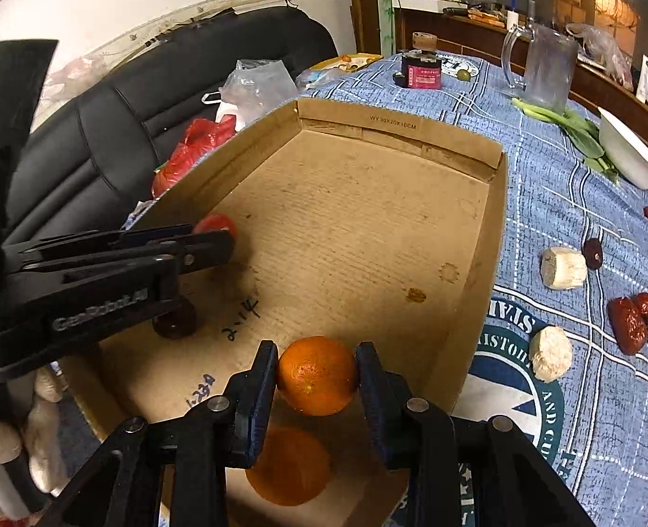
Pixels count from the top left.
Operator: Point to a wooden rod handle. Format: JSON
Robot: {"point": null}
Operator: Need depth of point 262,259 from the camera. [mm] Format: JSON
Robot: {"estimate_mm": 184}
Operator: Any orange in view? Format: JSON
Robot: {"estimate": true}
